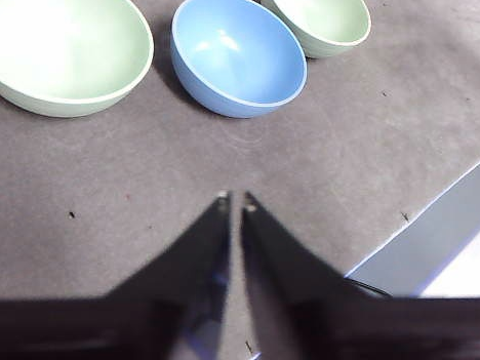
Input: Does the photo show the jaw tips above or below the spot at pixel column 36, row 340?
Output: Above
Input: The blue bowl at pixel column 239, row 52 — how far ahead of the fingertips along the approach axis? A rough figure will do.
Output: About 15 in
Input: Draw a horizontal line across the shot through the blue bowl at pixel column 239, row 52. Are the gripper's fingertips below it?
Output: Yes
